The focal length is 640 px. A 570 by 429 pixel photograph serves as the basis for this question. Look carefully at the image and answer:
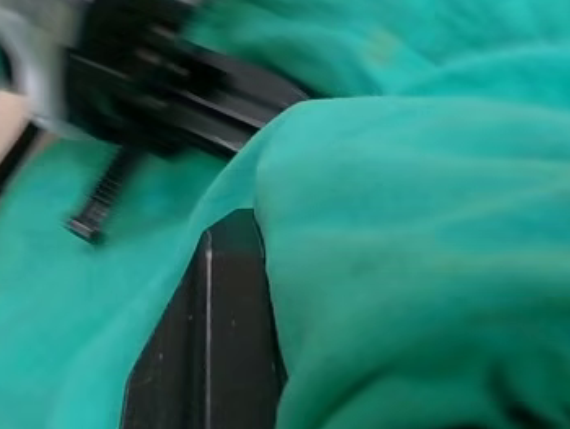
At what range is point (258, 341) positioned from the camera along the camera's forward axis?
6.6 cm

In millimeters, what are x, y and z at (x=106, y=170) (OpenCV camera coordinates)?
(-64, -16, 223)

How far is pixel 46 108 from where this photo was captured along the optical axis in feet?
0.645

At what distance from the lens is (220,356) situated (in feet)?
0.209

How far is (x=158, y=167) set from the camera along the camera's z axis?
0.700 ft

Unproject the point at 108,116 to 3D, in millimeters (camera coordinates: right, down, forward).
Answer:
(-55, -30, 194)

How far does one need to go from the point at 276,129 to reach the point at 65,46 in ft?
0.291

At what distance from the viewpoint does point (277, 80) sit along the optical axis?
0.174 metres

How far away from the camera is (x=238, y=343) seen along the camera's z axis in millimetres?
65

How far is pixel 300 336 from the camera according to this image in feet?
0.219

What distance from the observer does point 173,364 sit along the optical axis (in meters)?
0.065

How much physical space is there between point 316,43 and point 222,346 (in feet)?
0.427

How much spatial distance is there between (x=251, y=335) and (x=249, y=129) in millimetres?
113

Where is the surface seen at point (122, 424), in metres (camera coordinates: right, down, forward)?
(-0.016, 0.021, 0.064)

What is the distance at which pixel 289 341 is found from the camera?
0.218 feet
